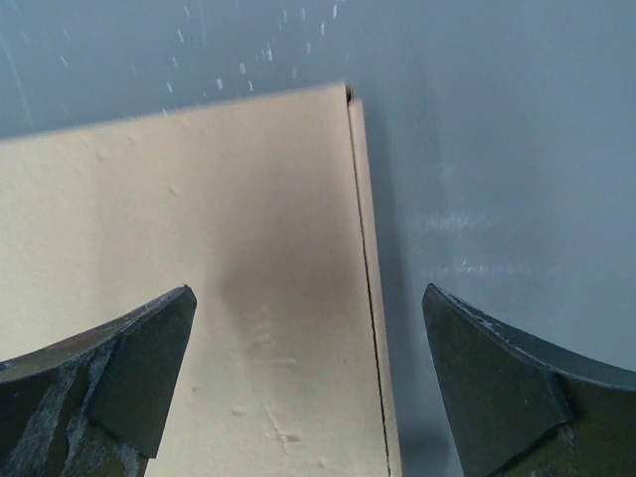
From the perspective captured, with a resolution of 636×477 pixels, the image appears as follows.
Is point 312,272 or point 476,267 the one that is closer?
point 312,272

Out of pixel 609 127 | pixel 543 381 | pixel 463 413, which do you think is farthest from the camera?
pixel 609 127

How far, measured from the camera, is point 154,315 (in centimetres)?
11.4

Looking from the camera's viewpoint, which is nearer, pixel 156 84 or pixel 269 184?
pixel 269 184

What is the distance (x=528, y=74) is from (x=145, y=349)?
0.223 metres

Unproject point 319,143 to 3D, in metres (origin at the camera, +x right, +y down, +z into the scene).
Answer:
(0.001, -0.041, 0.164)

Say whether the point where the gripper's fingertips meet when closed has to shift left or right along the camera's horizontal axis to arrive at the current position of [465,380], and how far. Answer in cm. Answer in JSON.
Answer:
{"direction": "right", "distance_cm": 4.6}

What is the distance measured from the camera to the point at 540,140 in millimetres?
206

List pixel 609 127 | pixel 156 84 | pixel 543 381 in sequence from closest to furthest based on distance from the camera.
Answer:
pixel 543 381
pixel 609 127
pixel 156 84

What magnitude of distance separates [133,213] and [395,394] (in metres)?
0.167

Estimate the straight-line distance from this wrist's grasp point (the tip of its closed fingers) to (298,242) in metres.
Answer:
0.026

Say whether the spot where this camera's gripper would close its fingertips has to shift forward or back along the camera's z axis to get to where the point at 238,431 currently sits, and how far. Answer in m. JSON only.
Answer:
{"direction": "forward", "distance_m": 0.021}

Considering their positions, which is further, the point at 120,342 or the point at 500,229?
the point at 500,229

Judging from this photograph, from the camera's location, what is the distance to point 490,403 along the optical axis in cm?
9.5

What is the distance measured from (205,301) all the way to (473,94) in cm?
17.5

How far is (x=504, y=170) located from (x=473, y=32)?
7.7cm

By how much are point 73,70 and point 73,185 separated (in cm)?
11.3

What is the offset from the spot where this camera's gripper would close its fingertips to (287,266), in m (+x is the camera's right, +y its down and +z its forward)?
(-0.009, -0.010, 0.017)

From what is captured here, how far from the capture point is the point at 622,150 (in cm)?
20.1

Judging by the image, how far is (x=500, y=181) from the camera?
20.9cm

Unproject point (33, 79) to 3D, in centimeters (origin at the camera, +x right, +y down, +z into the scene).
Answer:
(-17.9, -10.2, 24.2)

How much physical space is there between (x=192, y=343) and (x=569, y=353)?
14.0 centimetres

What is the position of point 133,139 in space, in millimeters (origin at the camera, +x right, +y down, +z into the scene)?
(-80, -45, 169)

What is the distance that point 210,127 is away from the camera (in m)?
0.166

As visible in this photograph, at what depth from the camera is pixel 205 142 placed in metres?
0.167

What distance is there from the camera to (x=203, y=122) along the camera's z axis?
16.7cm

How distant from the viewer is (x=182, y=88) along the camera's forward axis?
0.754 ft
